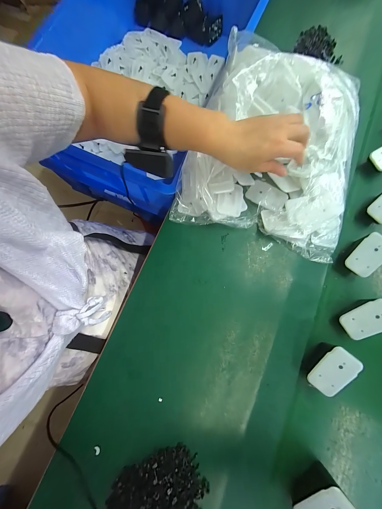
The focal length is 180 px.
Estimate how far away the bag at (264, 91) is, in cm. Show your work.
Edges: (254, 33), (200, 225)
Real size ≈ 33.0 cm
Size in pixels = √((254 - 200)² + (225 - 33)²) = 199 px
Distance from the camera = focal length × real size / size in pixels = 180 × 33.0 / 199 = 29.8 cm
